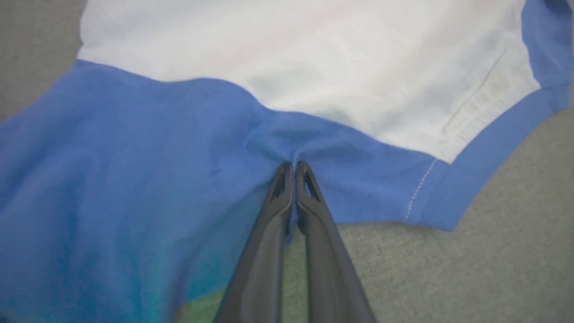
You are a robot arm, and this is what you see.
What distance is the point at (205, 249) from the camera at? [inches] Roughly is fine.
Roughly 4 inches from the viewpoint.

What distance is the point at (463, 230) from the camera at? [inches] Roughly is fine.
Roughly 4 inches from the viewpoint.

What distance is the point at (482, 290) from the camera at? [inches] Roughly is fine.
Roughly 4 inches from the viewpoint.

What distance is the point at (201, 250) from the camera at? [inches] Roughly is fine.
Roughly 4 inches from the viewpoint.

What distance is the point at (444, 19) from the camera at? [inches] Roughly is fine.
Roughly 6 inches from the viewpoint.

